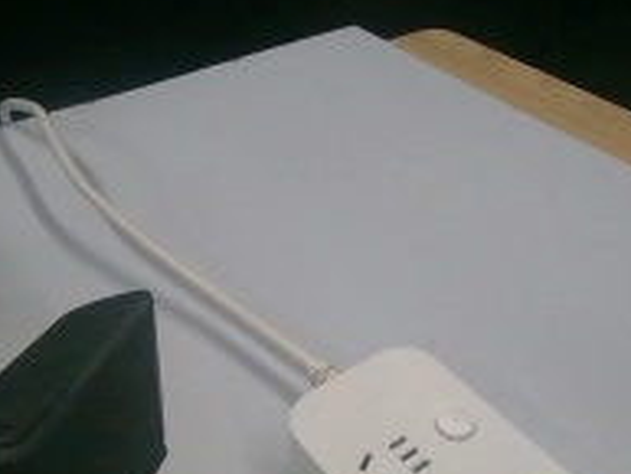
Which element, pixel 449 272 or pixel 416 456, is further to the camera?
pixel 449 272

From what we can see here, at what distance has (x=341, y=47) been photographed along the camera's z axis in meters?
0.616

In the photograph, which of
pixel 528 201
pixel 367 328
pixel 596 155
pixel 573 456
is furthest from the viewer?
pixel 596 155

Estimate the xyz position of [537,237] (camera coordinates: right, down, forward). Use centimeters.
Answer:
(12.5, 0.0, 39.5)

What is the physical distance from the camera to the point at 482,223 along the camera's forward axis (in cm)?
40.6

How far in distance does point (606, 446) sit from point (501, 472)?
0.231 ft

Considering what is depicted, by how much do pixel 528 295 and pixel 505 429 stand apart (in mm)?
119

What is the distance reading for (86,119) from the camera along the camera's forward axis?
1.701ft

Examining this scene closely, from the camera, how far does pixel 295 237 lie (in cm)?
40.2

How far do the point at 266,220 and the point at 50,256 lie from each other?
0.120 meters

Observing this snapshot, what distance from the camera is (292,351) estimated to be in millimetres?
301

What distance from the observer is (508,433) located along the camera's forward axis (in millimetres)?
250

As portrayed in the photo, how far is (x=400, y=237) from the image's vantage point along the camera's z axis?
39.9cm

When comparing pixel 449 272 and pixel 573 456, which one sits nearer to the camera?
pixel 573 456

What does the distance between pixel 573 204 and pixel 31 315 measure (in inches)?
12.06

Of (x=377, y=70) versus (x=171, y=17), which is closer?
(x=377, y=70)

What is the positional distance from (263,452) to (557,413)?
126 millimetres

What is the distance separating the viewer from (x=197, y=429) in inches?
11.62

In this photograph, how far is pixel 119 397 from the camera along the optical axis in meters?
0.080

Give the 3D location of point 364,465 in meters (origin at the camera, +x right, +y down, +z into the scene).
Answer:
(0.017, 0.080, 0.242)

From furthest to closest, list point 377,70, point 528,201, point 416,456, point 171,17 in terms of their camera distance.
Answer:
point 171,17
point 377,70
point 528,201
point 416,456

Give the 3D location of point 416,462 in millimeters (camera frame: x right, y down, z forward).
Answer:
(35, 79, 241)
